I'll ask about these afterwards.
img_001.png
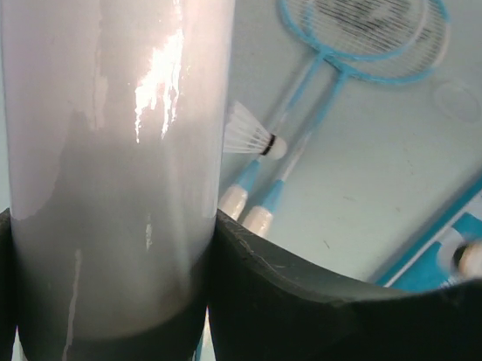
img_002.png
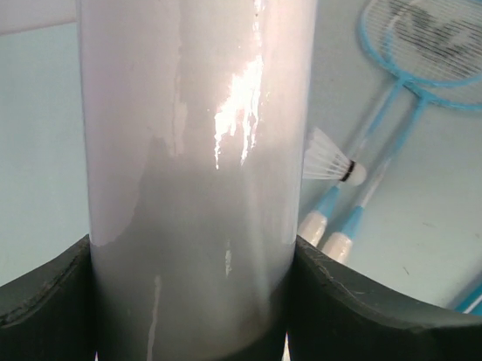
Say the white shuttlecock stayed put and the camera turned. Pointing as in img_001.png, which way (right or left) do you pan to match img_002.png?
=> left
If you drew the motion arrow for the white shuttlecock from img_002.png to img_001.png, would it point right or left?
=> left
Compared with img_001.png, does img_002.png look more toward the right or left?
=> left
